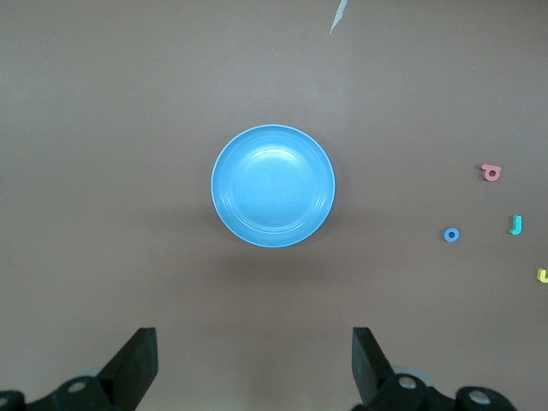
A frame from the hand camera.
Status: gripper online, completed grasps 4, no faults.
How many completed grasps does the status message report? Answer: The status message reports 4 completed grasps.
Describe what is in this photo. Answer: A round blue dish sits near the middle of a plain surface, with a few small colourful pieces, some shaped like letters, off to the right. Two dark gripper fingers reach in from the bottom, and a thin pale sliver of something shows at the top edge.
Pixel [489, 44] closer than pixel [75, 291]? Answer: Yes.
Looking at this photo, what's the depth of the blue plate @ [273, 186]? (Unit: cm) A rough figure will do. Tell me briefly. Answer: 54 centimetres from the camera.
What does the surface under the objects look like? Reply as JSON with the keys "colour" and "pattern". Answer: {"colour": "greyish brown", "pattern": "plain"}
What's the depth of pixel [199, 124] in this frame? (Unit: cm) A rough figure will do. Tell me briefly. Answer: Somewhere near 54 centimetres.
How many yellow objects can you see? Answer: There is one yellow object, partly cut off at the right edge.
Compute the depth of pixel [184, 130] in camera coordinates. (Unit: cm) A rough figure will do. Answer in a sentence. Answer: Pixel [184, 130] sits about 54 centimetres away.
